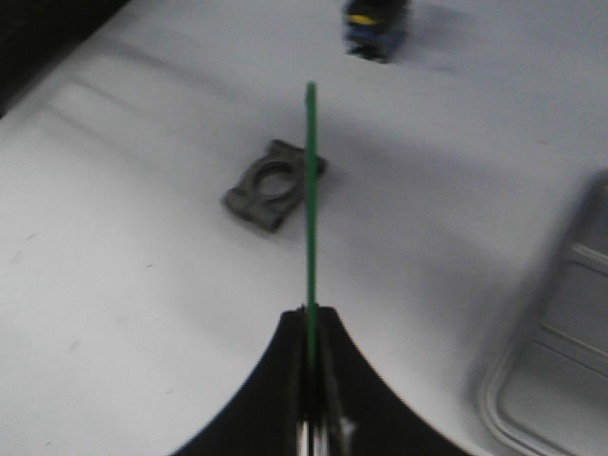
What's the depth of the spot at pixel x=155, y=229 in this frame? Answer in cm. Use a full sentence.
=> Measured from the camera, the spot at pixel x=155, y=229 is 28.7 cm away.
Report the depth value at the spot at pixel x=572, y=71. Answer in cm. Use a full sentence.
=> Along the camera's viewing axis, the spot at pixel x=572, y=71 is 28.3 cm out.
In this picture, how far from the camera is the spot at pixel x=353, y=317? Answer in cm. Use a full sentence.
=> As far as I can tell, the spot at pixel x=353, y=317 is 23.7 cm from the camera.
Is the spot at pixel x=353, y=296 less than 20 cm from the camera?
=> No
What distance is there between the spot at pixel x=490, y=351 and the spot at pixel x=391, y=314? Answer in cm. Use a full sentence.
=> The spot at pixel x=490, y=351 and the spot at pixel x=391, y=314 are 4.7 cm apart.
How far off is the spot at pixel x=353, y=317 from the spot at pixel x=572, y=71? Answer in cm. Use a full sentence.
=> Going straight from the spot at pixel x=572, y=71 to the spot at pixel x=353, y=317 covers 19.9 cm.
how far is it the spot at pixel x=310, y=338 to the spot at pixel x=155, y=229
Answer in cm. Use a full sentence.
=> The spot at pixel x=155, y=229 lies at a distance from the spot at pixel x=310, y=338 of about 21.2 cm.
